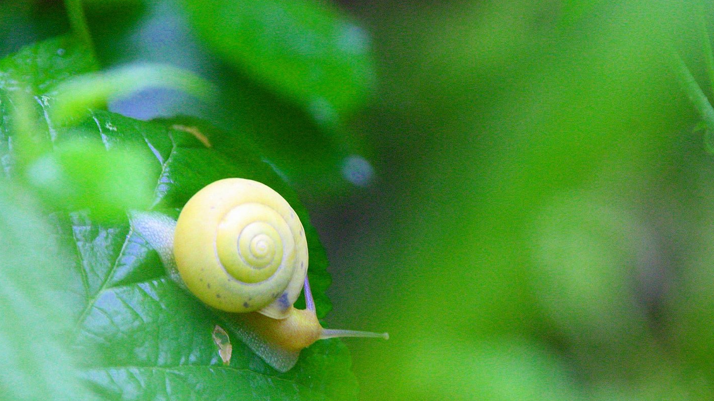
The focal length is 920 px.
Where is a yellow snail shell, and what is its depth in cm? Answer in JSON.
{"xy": [244, 264], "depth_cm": 11.9}
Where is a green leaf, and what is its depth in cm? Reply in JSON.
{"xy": [285, 42], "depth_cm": 18.2}
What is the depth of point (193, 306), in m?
0.117
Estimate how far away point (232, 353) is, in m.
0.116
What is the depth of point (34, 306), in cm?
6.5
